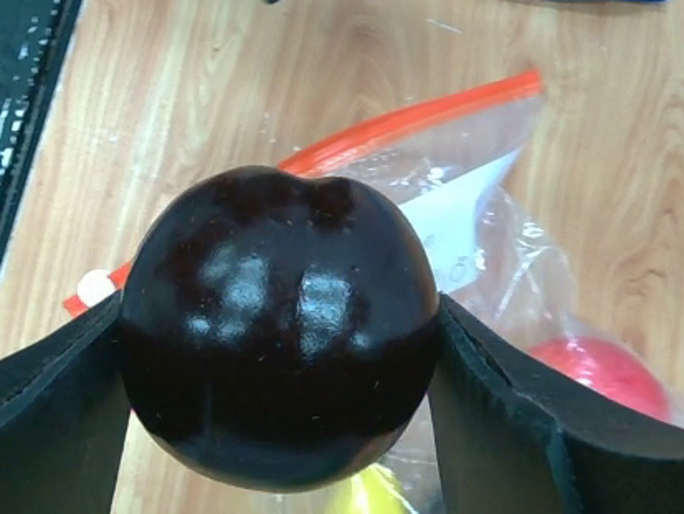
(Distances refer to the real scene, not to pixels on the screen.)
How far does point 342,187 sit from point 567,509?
69 mm

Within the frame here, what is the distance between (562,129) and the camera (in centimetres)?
40.1

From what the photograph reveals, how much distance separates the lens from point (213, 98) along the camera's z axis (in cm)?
36.4

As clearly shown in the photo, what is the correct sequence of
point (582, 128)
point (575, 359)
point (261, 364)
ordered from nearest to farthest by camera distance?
point (261, 364) < point (575, 359) < point (582, 128)

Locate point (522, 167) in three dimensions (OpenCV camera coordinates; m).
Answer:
(0.110, -0.055, 0.394)

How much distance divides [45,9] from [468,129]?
0.247m

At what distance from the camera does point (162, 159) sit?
1.162ft

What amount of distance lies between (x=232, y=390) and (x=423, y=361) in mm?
35

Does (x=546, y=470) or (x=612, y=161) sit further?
(x=612, y=161)

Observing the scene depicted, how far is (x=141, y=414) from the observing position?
0.118m

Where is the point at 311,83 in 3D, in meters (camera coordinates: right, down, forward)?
(-0.018, -0.103, 0.375)

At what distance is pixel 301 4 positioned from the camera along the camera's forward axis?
0.380 metres

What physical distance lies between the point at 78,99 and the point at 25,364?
290 millimetres

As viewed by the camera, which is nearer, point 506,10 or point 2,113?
point 2,113

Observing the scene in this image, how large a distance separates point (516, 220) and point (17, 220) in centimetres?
27.9

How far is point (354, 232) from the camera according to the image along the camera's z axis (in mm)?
113

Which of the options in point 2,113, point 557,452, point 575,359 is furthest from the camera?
point 2,113

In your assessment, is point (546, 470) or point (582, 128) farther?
point (582, 128)

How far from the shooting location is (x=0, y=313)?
329 millimetres

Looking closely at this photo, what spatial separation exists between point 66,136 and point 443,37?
0.231m

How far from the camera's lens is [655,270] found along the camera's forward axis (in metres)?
0.401

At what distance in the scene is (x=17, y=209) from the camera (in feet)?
1.107

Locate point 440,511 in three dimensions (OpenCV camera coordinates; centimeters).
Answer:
(4.8, 12.6, 32.6)
